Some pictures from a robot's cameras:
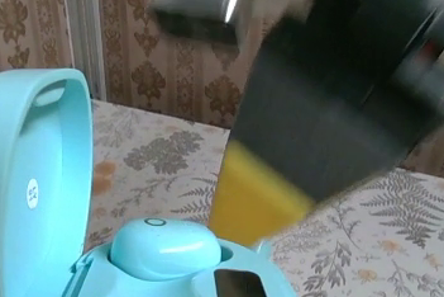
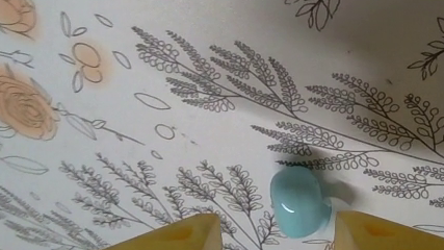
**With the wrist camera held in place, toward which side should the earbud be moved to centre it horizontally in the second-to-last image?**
Right.

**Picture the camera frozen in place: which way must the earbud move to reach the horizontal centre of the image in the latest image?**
Left.

